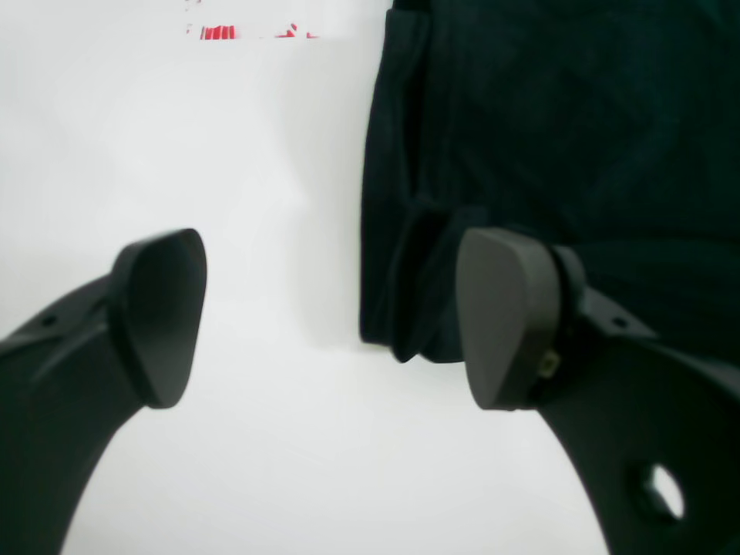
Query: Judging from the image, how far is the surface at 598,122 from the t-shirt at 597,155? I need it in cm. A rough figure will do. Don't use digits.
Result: Two centimetres
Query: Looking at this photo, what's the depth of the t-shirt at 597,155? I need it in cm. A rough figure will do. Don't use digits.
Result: Twenty-four centimetres
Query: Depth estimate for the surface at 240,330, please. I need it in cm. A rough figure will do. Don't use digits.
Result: Twenty-five centimetres
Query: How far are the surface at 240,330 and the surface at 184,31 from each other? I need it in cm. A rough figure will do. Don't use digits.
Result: Nineteen centimetres
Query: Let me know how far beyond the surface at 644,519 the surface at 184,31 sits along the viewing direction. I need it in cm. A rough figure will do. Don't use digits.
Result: Nineteen centimetres
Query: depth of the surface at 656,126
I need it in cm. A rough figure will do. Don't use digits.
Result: Twenty-four centimetres
